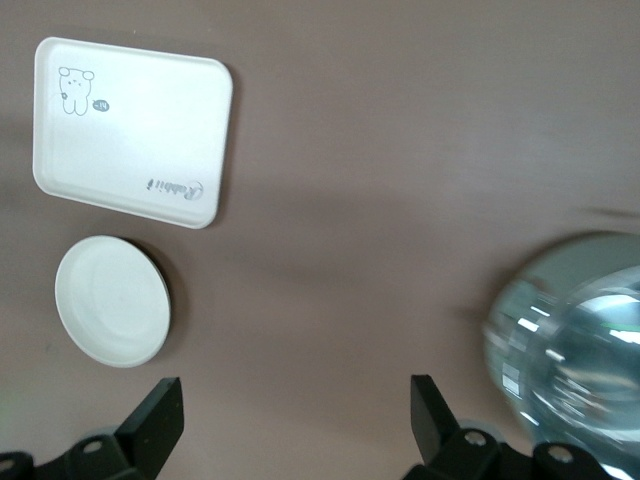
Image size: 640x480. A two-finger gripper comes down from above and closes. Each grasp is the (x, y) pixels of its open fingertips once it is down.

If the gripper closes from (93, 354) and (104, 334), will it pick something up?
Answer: Yes

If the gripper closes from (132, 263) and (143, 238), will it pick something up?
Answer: Yes

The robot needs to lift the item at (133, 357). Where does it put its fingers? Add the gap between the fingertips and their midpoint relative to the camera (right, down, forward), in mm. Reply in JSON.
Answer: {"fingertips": [[132, 334], [144, 373]], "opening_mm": 66, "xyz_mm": [-288, 176, 602]}

